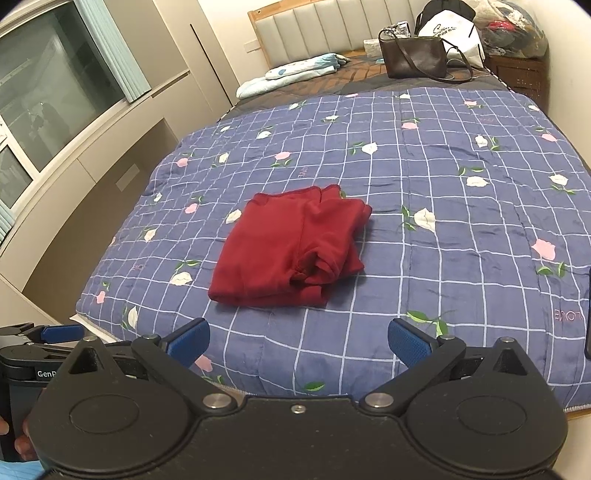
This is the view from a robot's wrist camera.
What's the camera depth reading for the point at (69, 239) (meters)? Round it. Number only.
=> 1.3
Please determine whether the point at (375, 395) is closer to the camera than the point at (461, 261).
=> yes
The point at (240, 64) and the point at (77, 252): which is further from the camera?
=> point at (240, 64)
Need depth of the point at (452, 297) from the camera. I need it in meters. Round it. Number only.
=> 0.3
Where along the depth axis is the point at (250, 104), counting from the camera (meters)? Round it. Number only.
=> 1.3
How long would a straight line from the point at (240, 64) to the point at (375, 395) be (meters)? Round it. Number only.
=> 2.6
